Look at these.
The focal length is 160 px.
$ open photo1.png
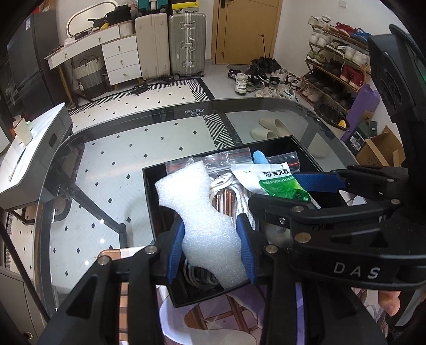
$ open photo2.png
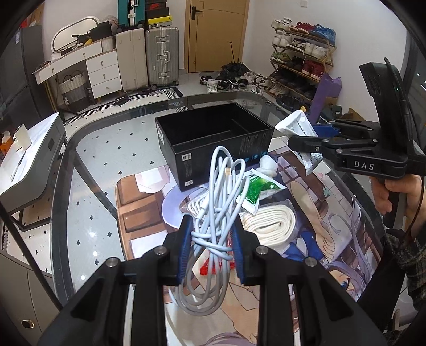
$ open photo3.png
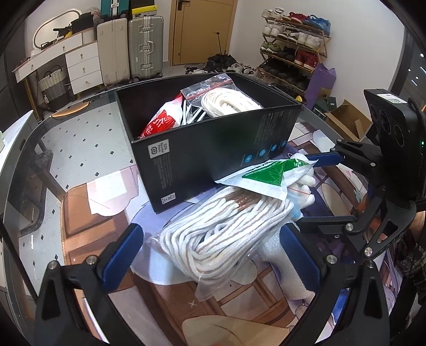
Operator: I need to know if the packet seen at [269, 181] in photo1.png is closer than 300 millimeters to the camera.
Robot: Yes
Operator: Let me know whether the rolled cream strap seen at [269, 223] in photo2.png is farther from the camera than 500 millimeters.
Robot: No
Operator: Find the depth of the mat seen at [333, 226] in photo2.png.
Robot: 227 millimeters
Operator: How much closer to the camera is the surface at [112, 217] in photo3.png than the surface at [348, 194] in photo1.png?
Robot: 91 millimeters
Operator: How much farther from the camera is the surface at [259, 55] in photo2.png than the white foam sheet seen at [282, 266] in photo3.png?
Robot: 1670 millimeters
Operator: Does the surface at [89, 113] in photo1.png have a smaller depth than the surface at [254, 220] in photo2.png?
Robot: No
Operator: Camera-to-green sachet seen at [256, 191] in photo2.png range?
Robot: 200 millimeters
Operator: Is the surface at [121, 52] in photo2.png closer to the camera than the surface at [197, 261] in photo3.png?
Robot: No
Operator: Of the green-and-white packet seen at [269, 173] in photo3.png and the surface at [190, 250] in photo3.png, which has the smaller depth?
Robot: The surface at [190, 250] in photo3.png
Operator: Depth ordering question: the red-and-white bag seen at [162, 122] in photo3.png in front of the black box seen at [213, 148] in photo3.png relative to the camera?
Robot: No
